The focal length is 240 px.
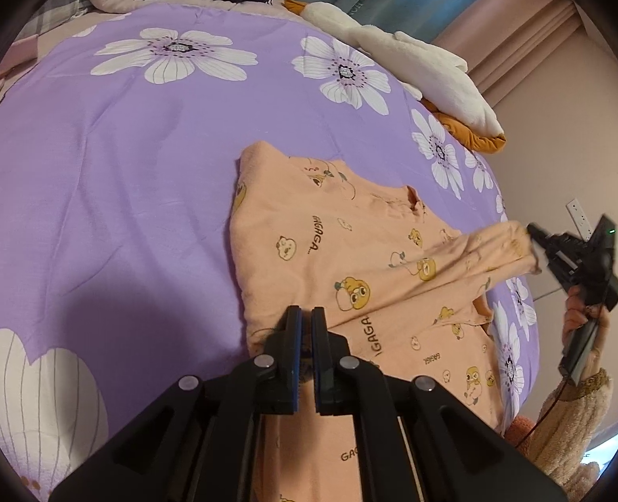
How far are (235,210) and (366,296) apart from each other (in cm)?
9.8

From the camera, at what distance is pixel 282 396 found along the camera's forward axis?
6.5cm

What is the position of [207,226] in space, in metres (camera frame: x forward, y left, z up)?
(0.130, 0.058, 0.014)

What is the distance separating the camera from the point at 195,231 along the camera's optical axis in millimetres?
125

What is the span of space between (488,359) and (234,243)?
1.060 feet

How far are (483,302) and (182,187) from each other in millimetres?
333

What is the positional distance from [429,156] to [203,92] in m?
0.453

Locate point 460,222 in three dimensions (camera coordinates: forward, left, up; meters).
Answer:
(0.397, -0.288, 0.054)

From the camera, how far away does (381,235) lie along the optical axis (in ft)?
0.660

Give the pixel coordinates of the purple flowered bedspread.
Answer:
(129, 160)

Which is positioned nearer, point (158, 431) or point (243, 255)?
point (158, 431)

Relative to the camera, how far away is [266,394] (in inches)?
2.58

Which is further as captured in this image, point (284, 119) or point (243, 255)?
point (284, 119)

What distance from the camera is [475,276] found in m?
0.203

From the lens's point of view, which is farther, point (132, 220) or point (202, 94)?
point (202, 94)

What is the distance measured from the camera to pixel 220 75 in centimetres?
22.0

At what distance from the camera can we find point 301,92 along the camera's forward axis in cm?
30.0

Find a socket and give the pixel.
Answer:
[577, 215]

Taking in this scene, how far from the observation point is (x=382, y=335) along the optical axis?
14.3cm
